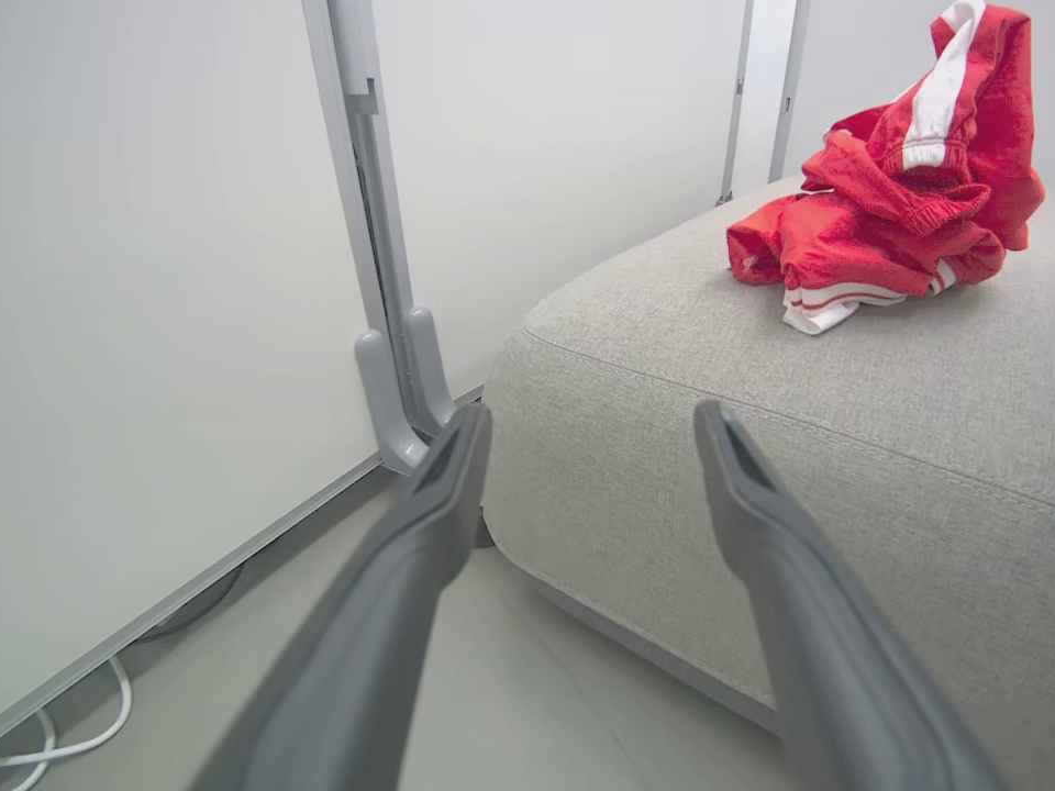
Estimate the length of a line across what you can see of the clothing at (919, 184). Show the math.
True span ≈ 15.4 cm
Edge pixels: (850, 116), (1001, 266)
Span in the image = √((1001 - 850)² + (266 - 116)²) = 213 px
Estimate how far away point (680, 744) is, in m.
0.468
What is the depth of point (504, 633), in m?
0.560
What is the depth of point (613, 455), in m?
0.371
